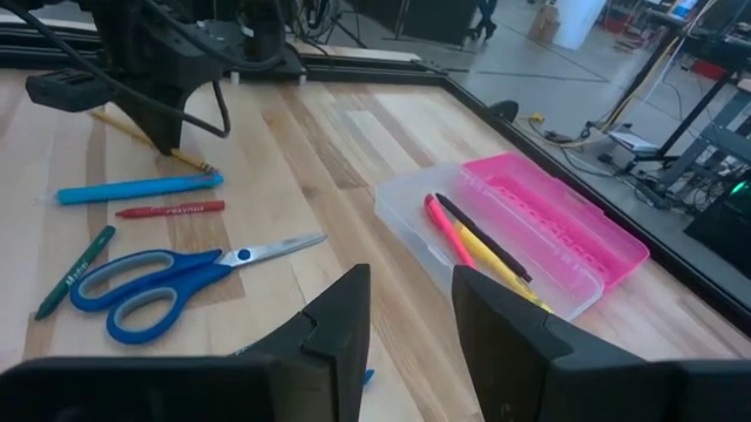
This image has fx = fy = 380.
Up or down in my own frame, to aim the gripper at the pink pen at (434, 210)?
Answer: down
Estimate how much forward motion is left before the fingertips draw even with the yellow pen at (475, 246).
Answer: 26.3 centimetres
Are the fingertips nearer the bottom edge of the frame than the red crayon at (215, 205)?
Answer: yes
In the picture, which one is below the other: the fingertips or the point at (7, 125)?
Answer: the fingertips
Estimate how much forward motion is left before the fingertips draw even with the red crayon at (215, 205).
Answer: 24.4 centimetres
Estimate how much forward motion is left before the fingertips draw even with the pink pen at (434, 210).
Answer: 30.4 centimetres
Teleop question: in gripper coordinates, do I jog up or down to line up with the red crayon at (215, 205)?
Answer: down
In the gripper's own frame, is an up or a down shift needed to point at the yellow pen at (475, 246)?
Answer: down
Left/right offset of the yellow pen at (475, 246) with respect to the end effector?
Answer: right: 9.1 centimetres
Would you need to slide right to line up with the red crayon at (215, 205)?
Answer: no
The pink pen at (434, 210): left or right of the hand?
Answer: right
